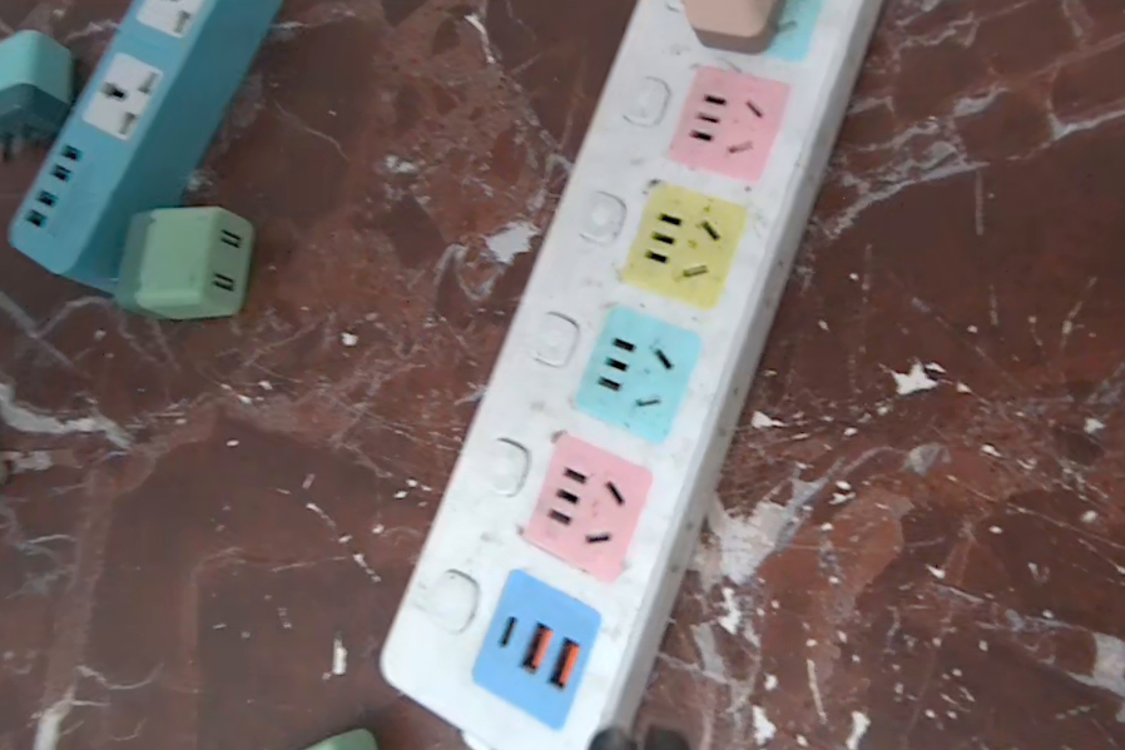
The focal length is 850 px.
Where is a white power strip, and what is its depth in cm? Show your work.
Location: (578, 493)
Edges: (539, 252), (763, 339)
Apparent size = √((763 − 539)² + (339 − 252)²) = 240 px
Real size ≈ 8.2 cm
Distance = focal length × real size ÷ apparent size = 850 × 8.2 ÷ 240 = 29.0 cm
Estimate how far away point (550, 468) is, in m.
0.273
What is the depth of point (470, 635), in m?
0.267
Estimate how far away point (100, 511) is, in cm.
36.7
